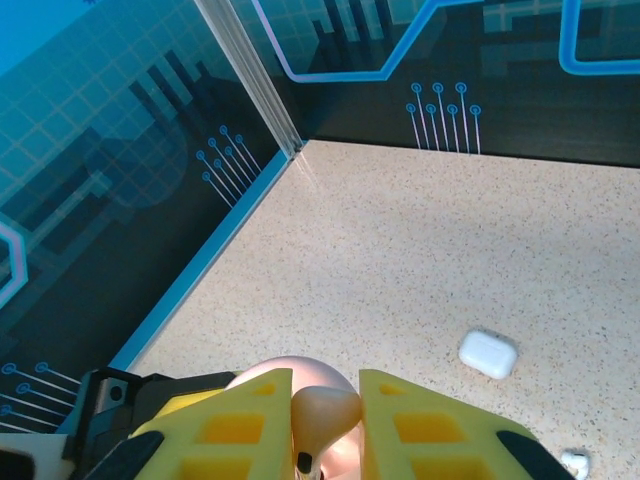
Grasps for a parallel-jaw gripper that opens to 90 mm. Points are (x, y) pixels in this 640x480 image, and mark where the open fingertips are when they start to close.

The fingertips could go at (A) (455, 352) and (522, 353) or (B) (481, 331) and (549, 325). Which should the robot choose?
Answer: A

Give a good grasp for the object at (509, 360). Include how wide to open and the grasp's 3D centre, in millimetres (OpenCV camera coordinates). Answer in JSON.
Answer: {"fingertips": [[474, 380], [499, 334]], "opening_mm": 64, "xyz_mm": [194, 132, 456]}

